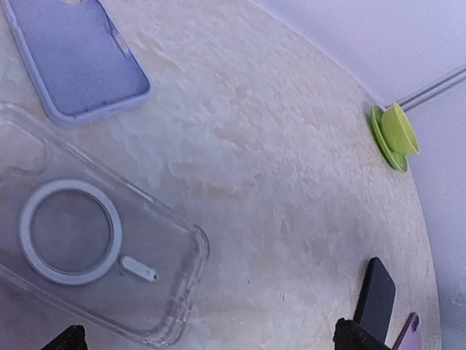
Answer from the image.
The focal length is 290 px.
I need to line up with the phone at column 377, row 292. How far sideways? Use cm. Answer: Lining my fingers up with the phone at column 377, row 292 takes a sideways move of 19.3 centimetres right.
Is the blue case at column 87, row 78 at a distance of less than 40 centimetres from the tips of the gripper fingers? Yes or no? Answer: Yes.
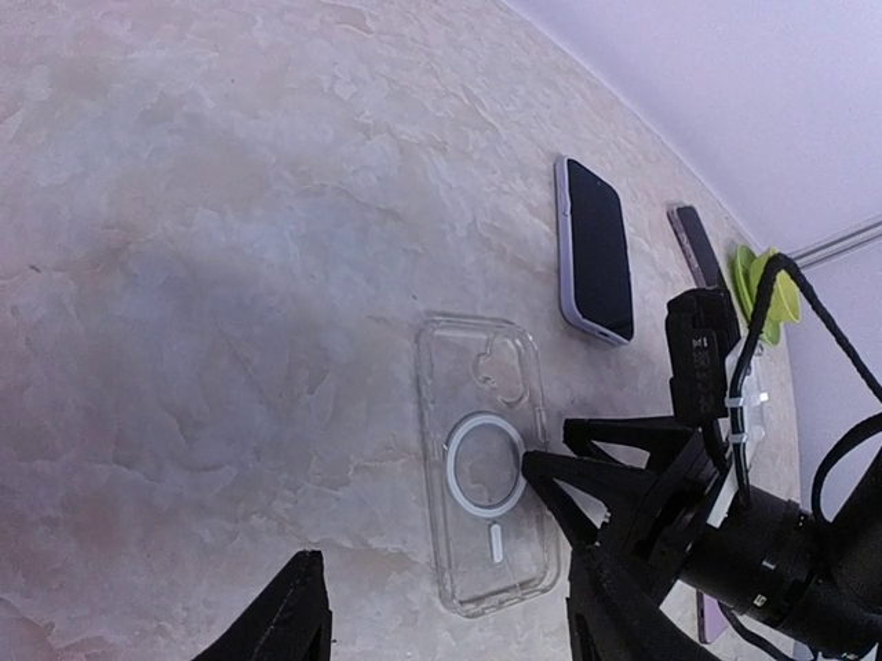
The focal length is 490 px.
I need to line up with the purple phone at column 711, row 623. How far sideways? Use cm. Answer: Lining my fingers up with the purple phone at column 711, row 623 takes a sideways move of 23.7 centimetres right.
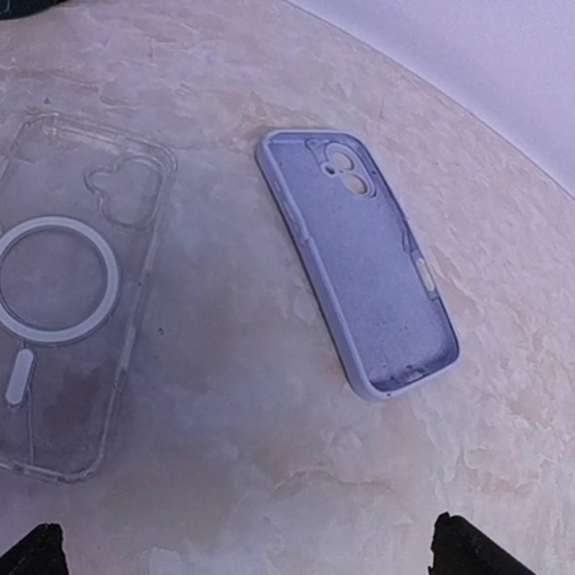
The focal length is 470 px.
I need to line up with the phone case at column 382, row 305. How far sideways? Use cm. Answer: Lining my fingers up with the phone case at column 382, row 305 takes a sideways move of 7.0 centimetres right.
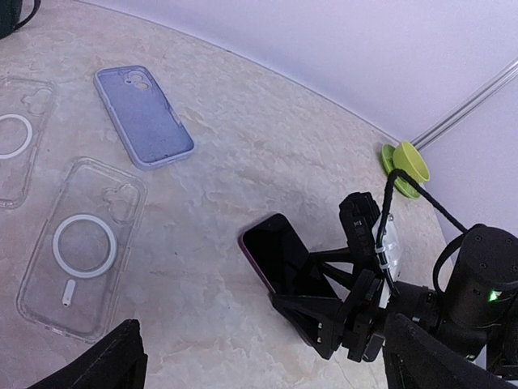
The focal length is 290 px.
I need to line up with the black phone at column 272, row 246. How far sideways? Use cm. Answer: Lining my fingers up with the black phone at column 272, row 246 takes a sideways move of 1.3 centimetres right.
